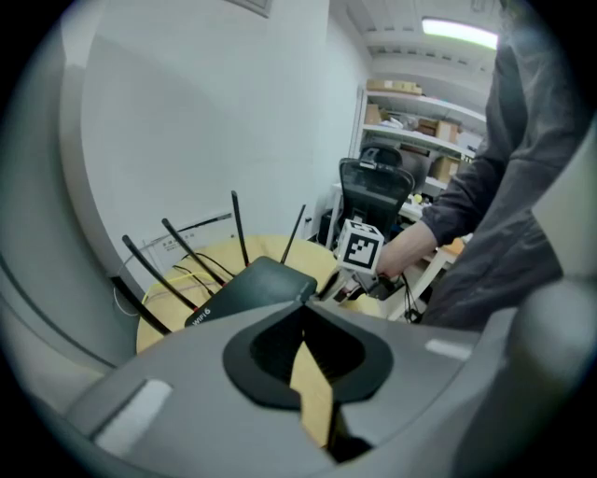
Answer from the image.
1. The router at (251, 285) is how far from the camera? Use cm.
28.3 cm
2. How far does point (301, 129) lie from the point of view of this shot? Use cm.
58.3 cm
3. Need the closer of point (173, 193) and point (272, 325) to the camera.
point (272, 325)
